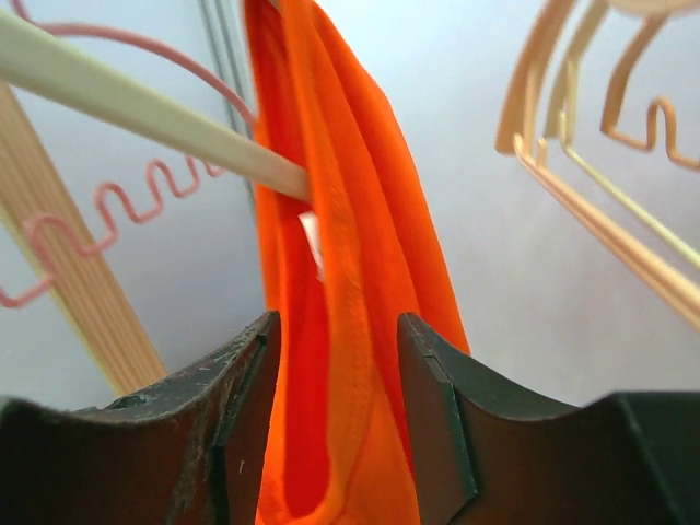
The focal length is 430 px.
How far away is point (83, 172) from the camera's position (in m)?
0.526

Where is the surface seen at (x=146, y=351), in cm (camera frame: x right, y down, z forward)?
(-19.4, 8.1, 40.6)

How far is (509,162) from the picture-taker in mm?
418

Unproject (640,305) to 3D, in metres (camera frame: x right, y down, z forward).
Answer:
(0.267, 0.036, 0.389)

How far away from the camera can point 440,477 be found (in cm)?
8.7

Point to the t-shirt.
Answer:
[356, 230]

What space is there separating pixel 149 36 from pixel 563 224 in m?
0.546

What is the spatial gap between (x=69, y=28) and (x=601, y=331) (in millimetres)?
667

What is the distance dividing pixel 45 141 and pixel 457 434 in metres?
0.587

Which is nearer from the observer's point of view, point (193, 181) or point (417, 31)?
point (417, 31)

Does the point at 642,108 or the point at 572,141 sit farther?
the point at 572,141

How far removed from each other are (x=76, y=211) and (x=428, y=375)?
345mm

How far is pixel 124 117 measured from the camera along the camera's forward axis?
0.318ft

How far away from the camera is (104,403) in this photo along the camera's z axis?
1.981ft

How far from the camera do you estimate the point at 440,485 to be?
8.6cm

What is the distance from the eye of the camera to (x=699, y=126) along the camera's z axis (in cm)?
30.6

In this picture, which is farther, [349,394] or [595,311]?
[595,311]

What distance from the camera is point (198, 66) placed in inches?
23.50
